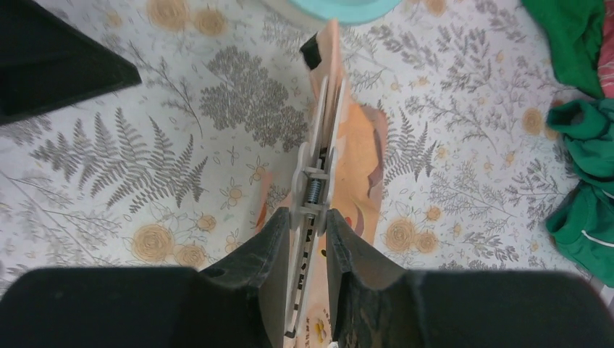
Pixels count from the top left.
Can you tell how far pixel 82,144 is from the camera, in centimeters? About 30.1 cm.
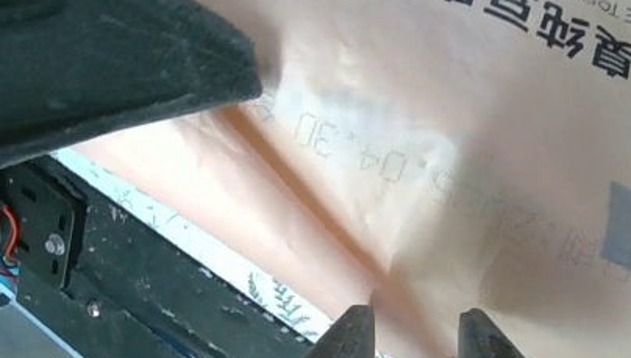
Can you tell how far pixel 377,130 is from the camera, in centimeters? About 13.6 cm.
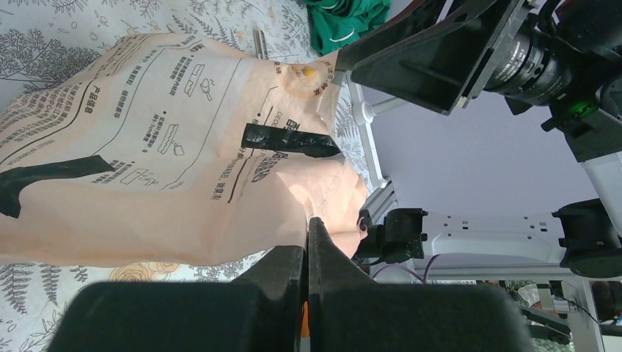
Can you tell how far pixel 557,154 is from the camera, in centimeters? About 67.4 cm.
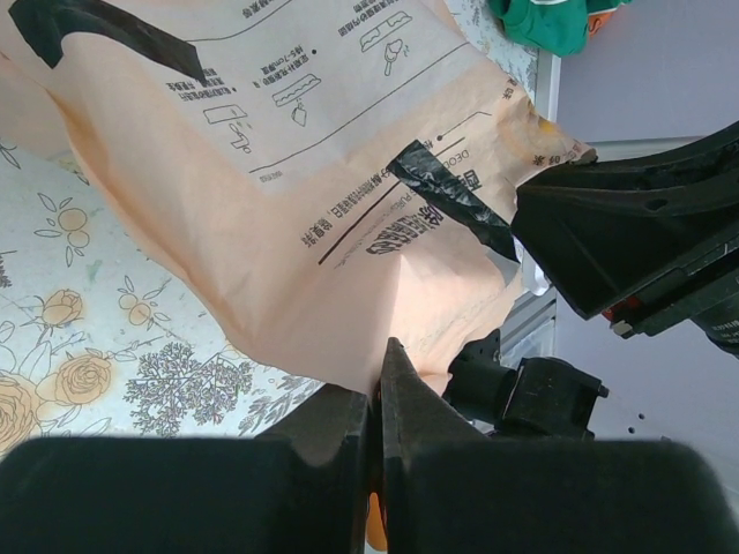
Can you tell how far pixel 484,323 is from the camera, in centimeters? About 19.8 cm.
